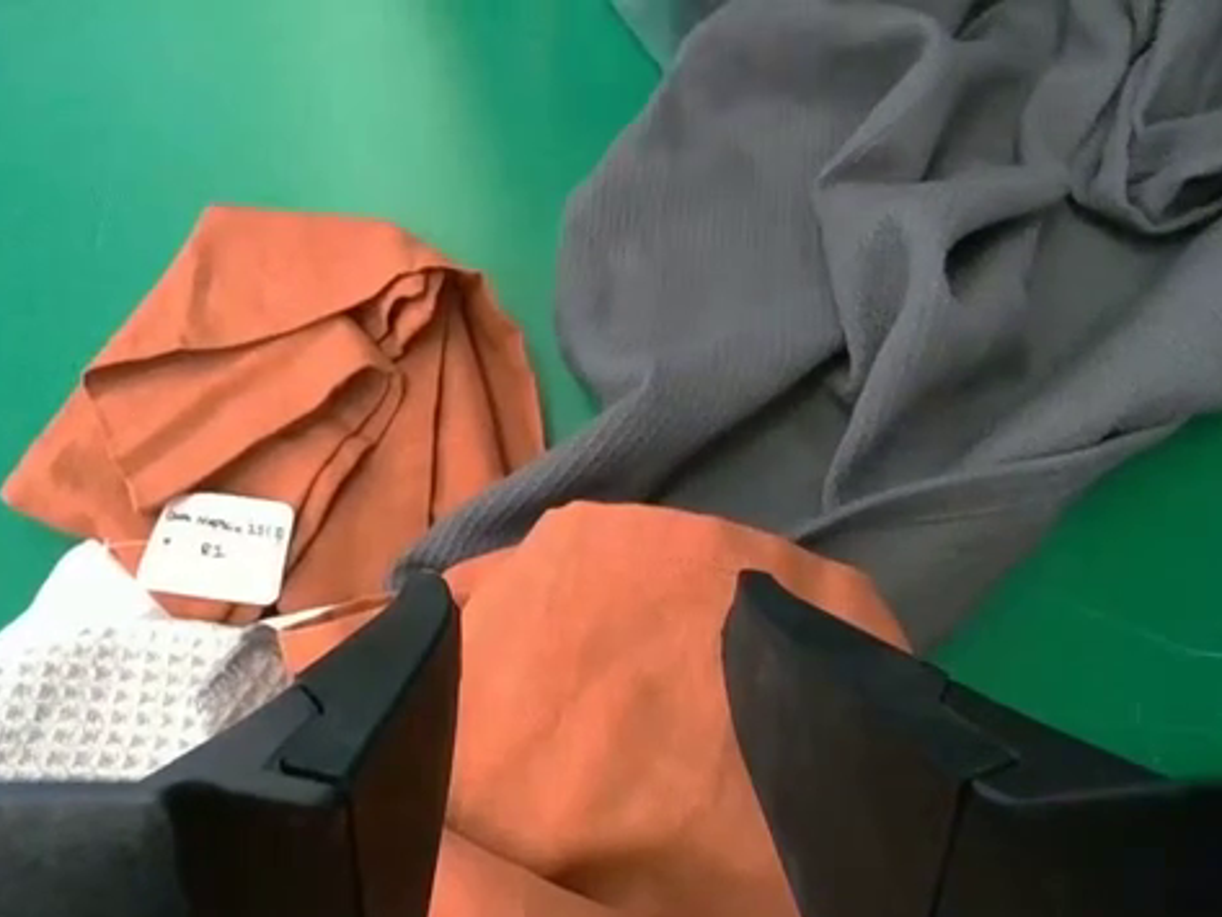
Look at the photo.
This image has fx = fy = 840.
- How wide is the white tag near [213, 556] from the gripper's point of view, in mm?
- Approximately 49 mm.
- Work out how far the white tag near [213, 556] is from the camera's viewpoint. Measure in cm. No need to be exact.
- Approximately 28 cm.
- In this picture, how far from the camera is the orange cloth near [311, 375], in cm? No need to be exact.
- Approximately 29 cm.
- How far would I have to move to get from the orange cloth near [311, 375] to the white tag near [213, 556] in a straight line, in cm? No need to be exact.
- Approximately 7 cm.
